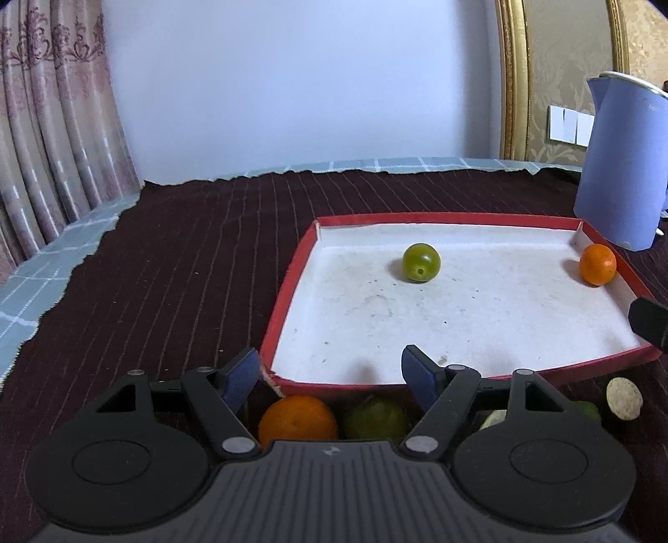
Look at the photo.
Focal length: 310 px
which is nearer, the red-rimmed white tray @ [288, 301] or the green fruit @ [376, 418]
green fruit
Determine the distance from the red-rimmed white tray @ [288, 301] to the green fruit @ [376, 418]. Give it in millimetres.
114
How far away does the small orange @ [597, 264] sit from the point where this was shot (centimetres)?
21.5
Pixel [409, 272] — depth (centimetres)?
26.0
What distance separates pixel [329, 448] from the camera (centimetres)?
6.0
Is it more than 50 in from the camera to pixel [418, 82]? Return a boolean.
False
